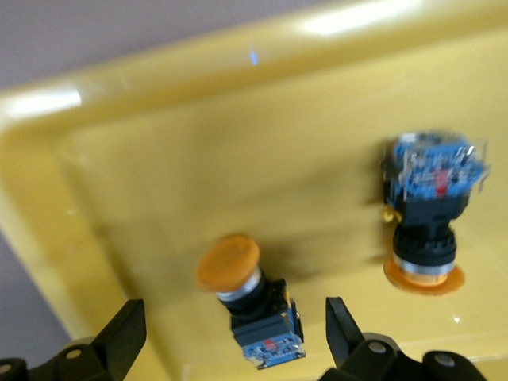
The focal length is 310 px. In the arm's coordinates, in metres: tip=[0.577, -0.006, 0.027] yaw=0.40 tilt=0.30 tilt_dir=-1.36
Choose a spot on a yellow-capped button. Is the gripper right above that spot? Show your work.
Yellow-capped button: pixel (252, 305)
Spot straight below the gripper: (235, 302)
Gap right in the image: about 0.009 m
Gap up in the image: about -0.004 m
Image right, in the arm's axes = (cos(yaw), sin(yaw)) = (cos(0.40), sin(0.40)) = (0.921, 0.389)
Image up, in the arm's axes = (-sin(yaw), cos(yaw)) = (-0.389, 0.921)
Move = gap right * image right + gap up * image up = 0.009 * (0.921, 0.389) + (-0.004) * (-0.389, 0.921) = (0.010, 0.000) m
Goal = tip + move = (0.577, -0.006) + (0.010, 0.000) = (0.587, -0.006) m
Distance to move = sqrt(0.010^2 + 0.000^2) = 0.010 m
Lined up (within 0.02 m)? 0.010 < 0.02, so yes
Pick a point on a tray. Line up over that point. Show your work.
Tray: pixel (159, 88)
Spot straight below the gripper: (235, 302)
Gap right in the image: about -0.029 m
Gap up in the image: about 0.108 m
Image right, in the arm's axes = (cos(yaw), sin(yaw)) = (cos(0.40), sin(0.40)) = (0.921, 0.389)
Image up, in the arm's axes = (-sin(yaw), cos(yaw)) = (-0.389, 0.921)
Move = gap right * image right + gap up * image up = -0.029 * (0.921, 0.389) + 0.108 * (-0.389, 0.921) = (-0.069, 0.088) m
Goal = tip + move = (0.577, -0.006) + (-0.069, 0.088) = (0.508, 0.082) m
Distance to move = sqrt((-0.069)^2 + 0.088^2) = 0.112 m
Lined up to begin with (within 0.02 m)? 0.112 >= 0.02, so no
